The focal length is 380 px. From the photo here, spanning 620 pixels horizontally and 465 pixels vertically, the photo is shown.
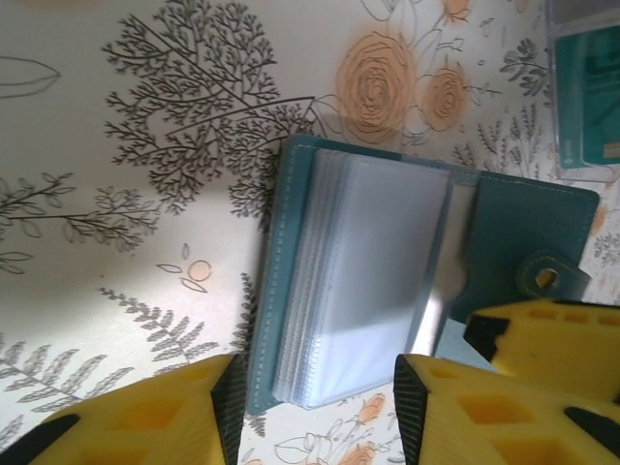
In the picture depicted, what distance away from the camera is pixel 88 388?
0.110m

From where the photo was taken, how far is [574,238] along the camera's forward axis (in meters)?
0.179

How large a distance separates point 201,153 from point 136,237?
0.099 feet

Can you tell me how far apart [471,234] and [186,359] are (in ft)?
0.434

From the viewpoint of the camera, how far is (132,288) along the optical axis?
0.358 ft

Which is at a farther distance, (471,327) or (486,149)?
(486,149)

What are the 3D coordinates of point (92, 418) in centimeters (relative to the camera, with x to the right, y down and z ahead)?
(-3.7, 3.1, 6.2)

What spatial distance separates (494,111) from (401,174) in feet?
0.292

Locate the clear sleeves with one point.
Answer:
(368, 281)

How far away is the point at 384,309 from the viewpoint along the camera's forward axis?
0.152 m

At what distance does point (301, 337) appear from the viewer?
0.134 metres

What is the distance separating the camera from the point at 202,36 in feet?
0.329

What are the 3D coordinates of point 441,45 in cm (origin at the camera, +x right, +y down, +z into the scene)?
(5.2, -7.7, 15.3)

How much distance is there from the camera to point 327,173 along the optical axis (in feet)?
0.400

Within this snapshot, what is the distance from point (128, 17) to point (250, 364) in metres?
0.112

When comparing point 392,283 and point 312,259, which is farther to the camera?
point 392,283

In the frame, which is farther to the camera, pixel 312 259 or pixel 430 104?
pixel 430 104

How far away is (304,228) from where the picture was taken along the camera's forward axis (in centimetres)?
12.7
